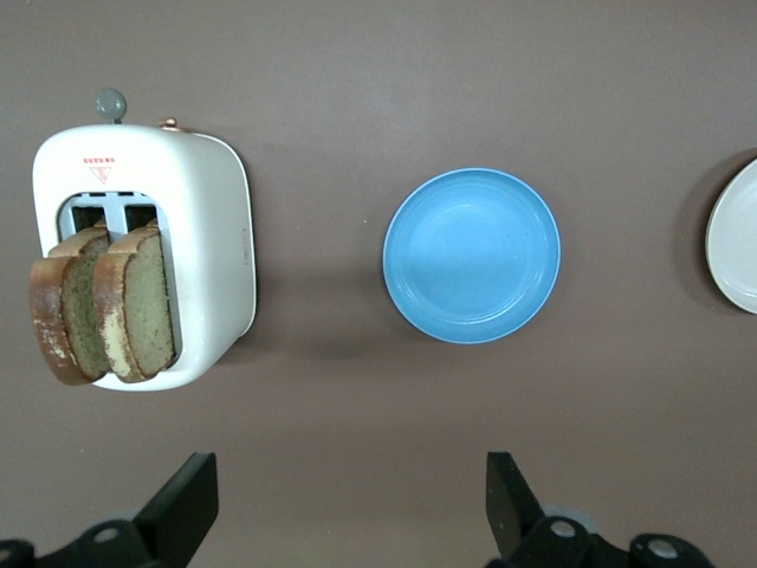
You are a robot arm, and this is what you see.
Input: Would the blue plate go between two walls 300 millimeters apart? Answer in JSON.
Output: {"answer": true}
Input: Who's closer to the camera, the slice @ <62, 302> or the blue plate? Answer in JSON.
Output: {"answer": "slice"}
